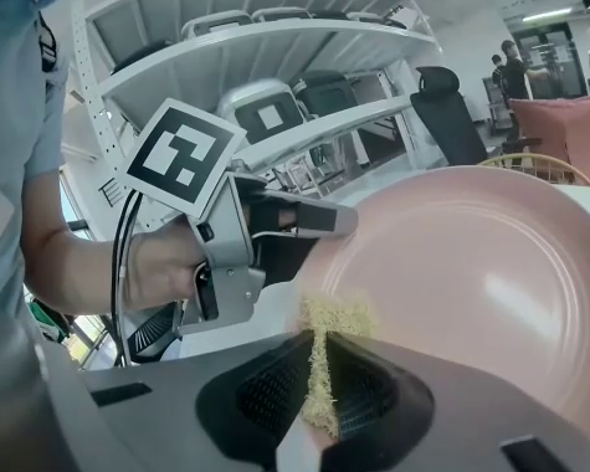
1. How far is point 208,237 from where the picture was taken?
11.0 cm.
2. Is the gap between the camera and point 293,106 smaller than 41 cm?
Nope.
3. How far back from the lens is point 364,263?
18.0 cm.
4. When you look at this picture and think about how far things are from the camera, which would you say is nearer, point 270,205 or point 354,227?
Point 270,205.
5. Can you estimate how far point 270,205 is from point 208,237?
5.0 cm.
6. I want to know how far point 466,98 is from the camera.
245.1 cm.
7. Give me the depth of point 250,286.
13.6 cm.
8. What is the direct line distance between point 354,227 and point 466,98?
504.6 cm.
